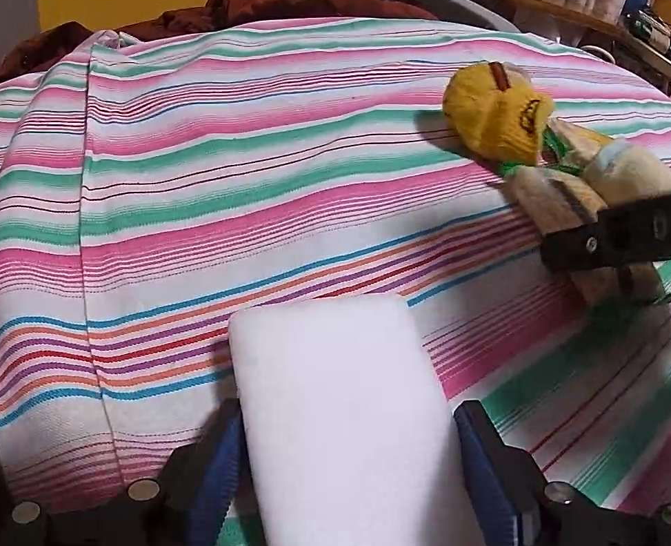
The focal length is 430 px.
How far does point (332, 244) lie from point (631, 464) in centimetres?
15.3

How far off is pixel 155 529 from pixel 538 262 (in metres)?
0.190

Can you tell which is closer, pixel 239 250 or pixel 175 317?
pixel 175 317

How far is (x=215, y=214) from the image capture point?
0.609 ft

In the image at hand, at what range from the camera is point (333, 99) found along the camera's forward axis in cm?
27.5

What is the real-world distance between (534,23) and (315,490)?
46.94 inches

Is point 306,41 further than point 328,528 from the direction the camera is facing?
Yes

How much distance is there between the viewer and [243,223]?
18.4 cm

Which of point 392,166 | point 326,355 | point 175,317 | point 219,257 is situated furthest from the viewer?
point 392,166

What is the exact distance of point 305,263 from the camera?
17.1cm

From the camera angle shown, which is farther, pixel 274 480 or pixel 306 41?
pixel 306 41

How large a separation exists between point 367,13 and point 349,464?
18.31 inches

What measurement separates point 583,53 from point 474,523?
687 millimetres

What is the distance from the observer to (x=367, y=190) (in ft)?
0.686

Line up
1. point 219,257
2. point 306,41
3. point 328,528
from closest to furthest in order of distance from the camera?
point 328,528 → point 219,257 → point 306,41

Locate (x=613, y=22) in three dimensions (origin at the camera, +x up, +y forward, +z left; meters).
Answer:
(0.979, 1.152, -1.041)

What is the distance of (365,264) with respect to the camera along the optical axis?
0.576 ft

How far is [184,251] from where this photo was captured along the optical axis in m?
0.167

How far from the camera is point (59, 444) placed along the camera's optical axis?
0.334ft

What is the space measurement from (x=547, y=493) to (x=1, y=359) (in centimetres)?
16.9

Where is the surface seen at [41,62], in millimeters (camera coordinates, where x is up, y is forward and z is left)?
(314, 455, 431)

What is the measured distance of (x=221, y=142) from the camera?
22.4 centimetres

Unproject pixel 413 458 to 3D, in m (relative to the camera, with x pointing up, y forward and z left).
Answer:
(-0.049, 0.103, -0.020)
